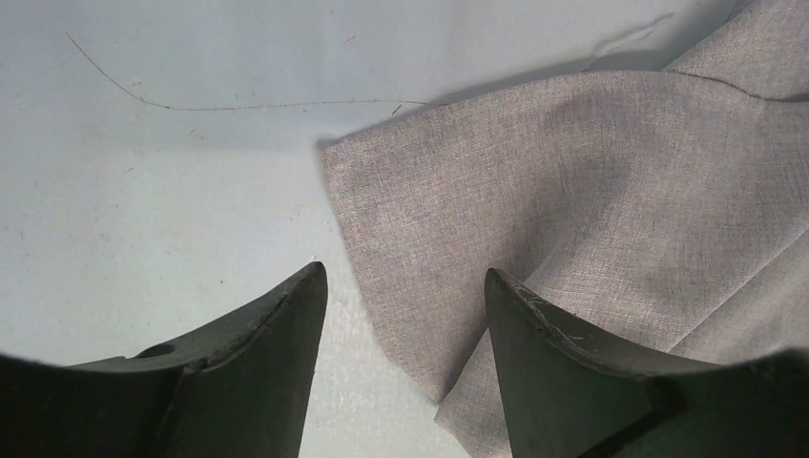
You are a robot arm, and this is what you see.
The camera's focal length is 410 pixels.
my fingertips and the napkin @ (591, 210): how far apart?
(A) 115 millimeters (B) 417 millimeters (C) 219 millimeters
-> A
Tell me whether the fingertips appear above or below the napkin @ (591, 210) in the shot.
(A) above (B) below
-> B
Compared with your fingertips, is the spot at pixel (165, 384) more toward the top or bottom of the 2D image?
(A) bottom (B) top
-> A
